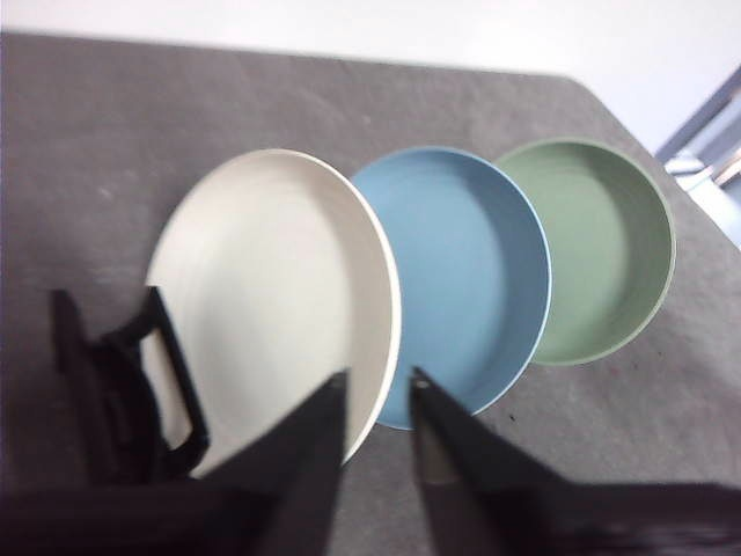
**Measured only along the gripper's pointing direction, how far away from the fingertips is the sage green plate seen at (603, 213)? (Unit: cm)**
35.7 cm

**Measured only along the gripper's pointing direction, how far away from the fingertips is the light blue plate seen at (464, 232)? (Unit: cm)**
27.2 cm

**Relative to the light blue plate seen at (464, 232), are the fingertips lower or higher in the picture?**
lower

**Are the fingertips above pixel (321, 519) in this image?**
yes

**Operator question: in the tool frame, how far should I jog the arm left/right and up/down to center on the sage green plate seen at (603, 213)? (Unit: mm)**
199 mm right, 39 mm down

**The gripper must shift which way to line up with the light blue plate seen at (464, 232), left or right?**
right

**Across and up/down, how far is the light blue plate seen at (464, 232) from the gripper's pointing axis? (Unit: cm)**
6.2 cm right, 3.3 cm down

